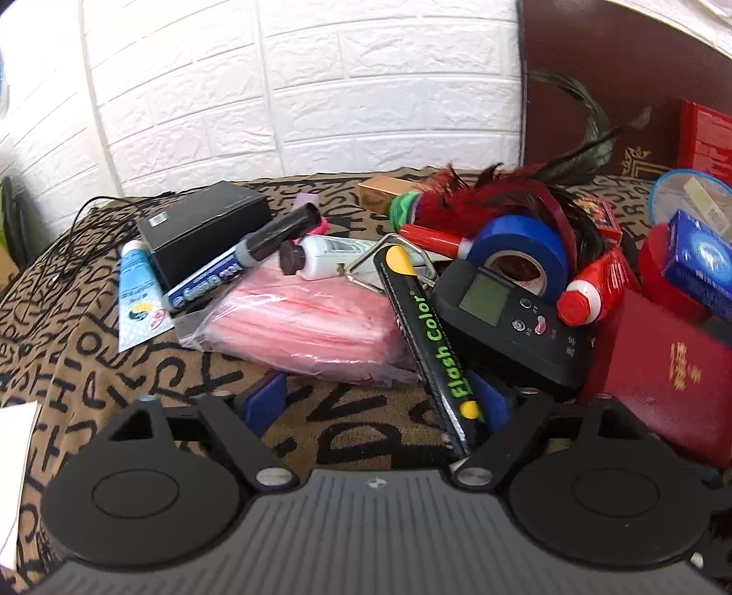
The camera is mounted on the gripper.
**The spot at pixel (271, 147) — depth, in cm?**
Close to 38.6 cm.

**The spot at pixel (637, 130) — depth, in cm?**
Close to 30.5 cm.

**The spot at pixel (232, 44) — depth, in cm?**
Close to 29.8 cm.

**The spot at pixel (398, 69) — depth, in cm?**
Close to 32.3 cm.

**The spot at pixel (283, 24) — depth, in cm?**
Close to 28.6 cm.

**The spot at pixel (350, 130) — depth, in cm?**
Close to 37.3 cm.

